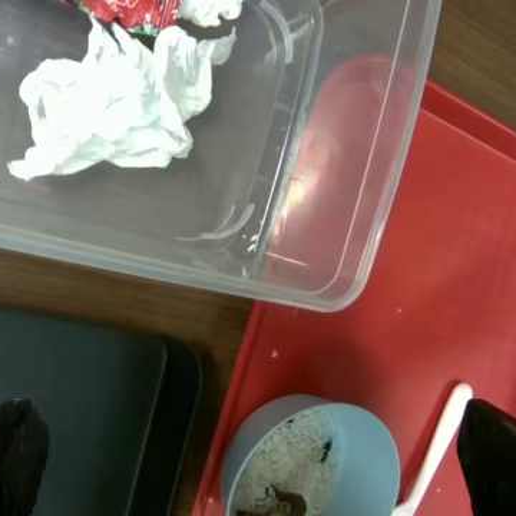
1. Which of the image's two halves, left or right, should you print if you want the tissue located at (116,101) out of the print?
right
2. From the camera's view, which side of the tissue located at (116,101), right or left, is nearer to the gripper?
right
